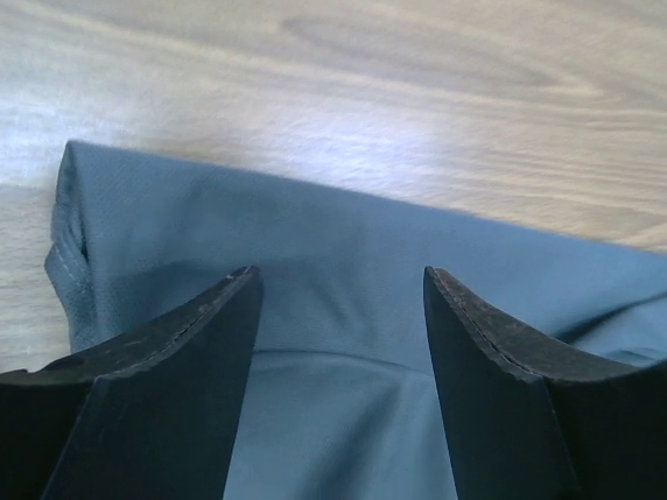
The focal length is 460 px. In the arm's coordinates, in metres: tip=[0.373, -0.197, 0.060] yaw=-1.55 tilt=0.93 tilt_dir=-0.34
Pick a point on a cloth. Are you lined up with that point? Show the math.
Cloth: at (342, 423)
Where the gripper would land if lowered vertically: (301, 262)
Offset right in the picture ≈ 0.018 m
Offset up in the picture ≈ -0.072 m
Picture right, in the arm's axes = (cos(yaw), sin(yaw)) = (cos(-1.55), sin(-1.55)) = (0.021, -1.000)
Picture up, in the arm's axes = (-sin(yaw), cos(yaw)) = (1.000, 0.021)
Move = offset right × picture right + offset up × picture up = 0.018 × (0.021, -1.000) + (-0.072) × (1.000, 0.021) = (-0.072, -0.020) m
New position = tip + move = (0.373, -0.197) + (-0.072, -0.020) = (0.301, -0.217) m
Distance to move = √((-0.072)² + (-0.020)²) = 0.075 m
Lined up (within 0.02 m)? 0.075 ≥ 0.02, so no
